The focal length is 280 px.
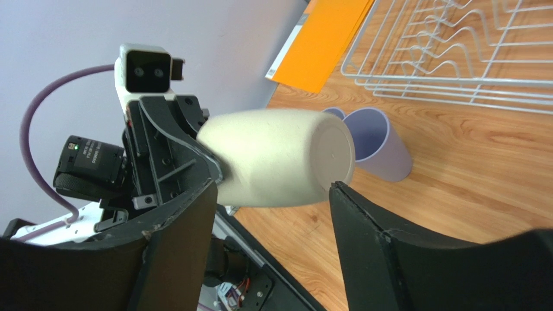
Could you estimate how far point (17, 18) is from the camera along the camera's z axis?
0.543 m

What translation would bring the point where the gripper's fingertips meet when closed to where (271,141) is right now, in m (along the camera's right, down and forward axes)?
(0.000, -0.025, 0.022)

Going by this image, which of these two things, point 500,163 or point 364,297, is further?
point 500,163

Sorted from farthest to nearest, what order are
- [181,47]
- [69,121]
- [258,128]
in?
[181,47] → [69,121] → [258,128]

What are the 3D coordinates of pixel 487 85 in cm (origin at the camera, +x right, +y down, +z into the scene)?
(33.1, -10.7, 42.5)

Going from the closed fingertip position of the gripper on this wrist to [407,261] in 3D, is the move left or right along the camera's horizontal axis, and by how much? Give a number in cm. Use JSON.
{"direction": "right", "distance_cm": 3.1}

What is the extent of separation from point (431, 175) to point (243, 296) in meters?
0.440

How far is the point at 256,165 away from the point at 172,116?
0.105m

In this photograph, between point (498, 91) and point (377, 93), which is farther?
point (377, 93)

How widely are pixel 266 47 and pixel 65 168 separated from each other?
2.359ft

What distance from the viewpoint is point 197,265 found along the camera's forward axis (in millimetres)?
114

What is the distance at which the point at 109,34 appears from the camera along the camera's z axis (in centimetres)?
63.2

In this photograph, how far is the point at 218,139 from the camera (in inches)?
7.73

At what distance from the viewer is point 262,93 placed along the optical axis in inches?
35.74

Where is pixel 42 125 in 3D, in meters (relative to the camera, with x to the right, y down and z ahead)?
(-0.515, -0.066, 0.617)

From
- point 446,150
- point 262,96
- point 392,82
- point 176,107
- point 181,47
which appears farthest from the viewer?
point 262,96

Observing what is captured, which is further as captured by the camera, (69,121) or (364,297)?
(69,121)

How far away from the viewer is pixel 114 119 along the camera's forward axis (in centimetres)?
69.4

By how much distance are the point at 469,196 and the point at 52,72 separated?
0.817 metres

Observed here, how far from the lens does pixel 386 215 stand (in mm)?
94

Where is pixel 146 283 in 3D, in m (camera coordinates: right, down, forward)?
(-0.032, 0.033, 0.071)

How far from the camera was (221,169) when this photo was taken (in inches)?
7.25

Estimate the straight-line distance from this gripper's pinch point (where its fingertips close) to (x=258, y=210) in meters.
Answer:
0.543

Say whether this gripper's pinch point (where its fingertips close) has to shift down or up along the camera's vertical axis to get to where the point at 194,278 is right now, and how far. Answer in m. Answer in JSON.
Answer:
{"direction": "down", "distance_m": 0.032}

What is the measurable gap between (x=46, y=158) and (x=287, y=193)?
0.708 metres

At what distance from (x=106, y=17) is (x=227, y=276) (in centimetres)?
62.7

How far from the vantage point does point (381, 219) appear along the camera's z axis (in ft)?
0.296
